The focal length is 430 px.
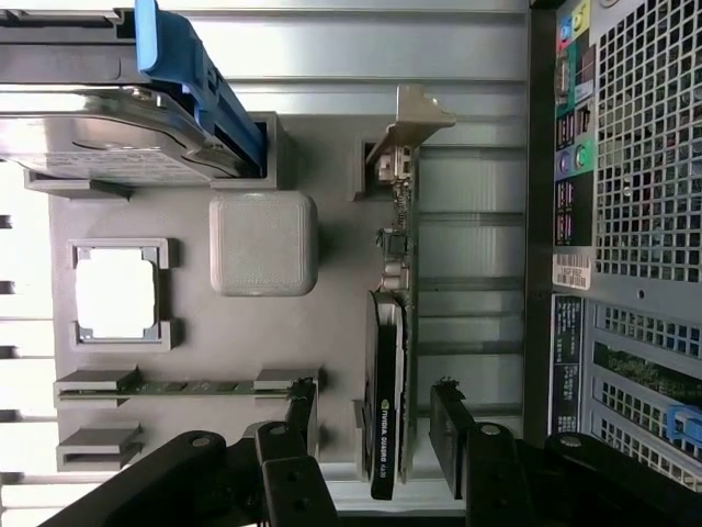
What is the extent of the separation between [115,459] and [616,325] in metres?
0.279

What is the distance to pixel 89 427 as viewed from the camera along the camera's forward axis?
0.258m

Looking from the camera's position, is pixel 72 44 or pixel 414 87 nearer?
pixel 72 44

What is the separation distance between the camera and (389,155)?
191 mm

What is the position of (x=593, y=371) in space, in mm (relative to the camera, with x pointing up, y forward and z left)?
(-58, 241, -138)

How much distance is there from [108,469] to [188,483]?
0.623ft

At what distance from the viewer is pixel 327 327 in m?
0.260

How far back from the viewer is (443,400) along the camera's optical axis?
0.430 feet

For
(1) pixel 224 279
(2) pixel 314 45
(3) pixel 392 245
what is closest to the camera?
(1) pixel 224 279

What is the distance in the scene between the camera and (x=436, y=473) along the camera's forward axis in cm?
27.0

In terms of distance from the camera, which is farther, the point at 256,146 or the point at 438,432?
the point at 256,146

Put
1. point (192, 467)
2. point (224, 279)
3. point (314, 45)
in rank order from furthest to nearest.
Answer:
point (314, 45)
point (224, 279)
point (192, 467)

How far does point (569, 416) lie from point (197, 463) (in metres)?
0.232

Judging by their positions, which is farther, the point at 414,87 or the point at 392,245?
the point at 392,245

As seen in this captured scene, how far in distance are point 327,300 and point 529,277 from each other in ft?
0.389

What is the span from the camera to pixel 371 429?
202mm

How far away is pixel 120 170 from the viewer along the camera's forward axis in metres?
0.195

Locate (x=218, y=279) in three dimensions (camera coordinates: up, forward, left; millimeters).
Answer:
(-3, 118, 36)

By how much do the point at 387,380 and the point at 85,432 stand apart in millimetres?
193

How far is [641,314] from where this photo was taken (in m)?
0.183

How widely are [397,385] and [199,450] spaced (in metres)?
0.106

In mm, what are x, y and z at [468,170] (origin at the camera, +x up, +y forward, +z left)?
(59, 259, -72)

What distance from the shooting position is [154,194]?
25.1cm
